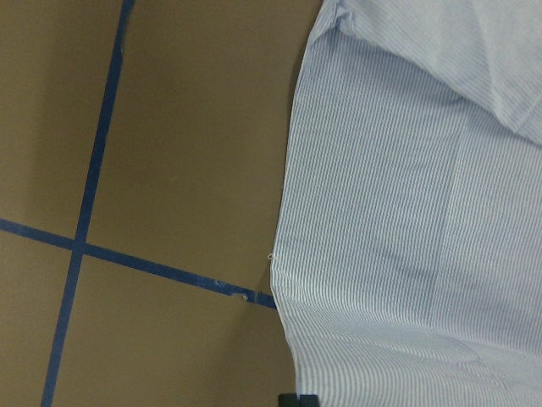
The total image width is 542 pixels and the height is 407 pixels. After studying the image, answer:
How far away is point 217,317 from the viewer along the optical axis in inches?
13.12

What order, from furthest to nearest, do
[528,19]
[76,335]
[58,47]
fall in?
[76,335], [58,47], [528,19]

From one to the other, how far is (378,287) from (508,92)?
0.177m

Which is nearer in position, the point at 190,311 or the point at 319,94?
the point at 319,94

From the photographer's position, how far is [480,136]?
0.987 feet

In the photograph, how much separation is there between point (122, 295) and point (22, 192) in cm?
12.3

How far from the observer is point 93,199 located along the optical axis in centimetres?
33.1

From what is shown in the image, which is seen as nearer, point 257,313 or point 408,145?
point 408,145

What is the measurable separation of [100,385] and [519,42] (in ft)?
1.446

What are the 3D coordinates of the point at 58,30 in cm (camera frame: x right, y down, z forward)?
(-17.5, -14.3, 32.1)

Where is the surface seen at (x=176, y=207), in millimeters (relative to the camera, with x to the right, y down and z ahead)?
(-79, 1, 328)

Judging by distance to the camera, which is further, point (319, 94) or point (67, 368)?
point (67, 368)

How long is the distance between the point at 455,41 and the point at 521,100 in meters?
0.066

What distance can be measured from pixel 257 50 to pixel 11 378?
359mm

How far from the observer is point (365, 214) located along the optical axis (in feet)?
1.028

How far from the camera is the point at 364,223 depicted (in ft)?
1.030

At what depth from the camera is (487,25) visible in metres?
0.293

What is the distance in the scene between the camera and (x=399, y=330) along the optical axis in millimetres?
314

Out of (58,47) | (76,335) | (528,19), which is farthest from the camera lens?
(76,335)

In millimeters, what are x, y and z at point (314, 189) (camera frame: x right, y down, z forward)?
(35, -13, 315)

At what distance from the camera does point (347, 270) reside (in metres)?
0.319

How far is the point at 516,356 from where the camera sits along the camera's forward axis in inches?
12.25

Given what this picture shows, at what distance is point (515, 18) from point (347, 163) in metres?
0.162
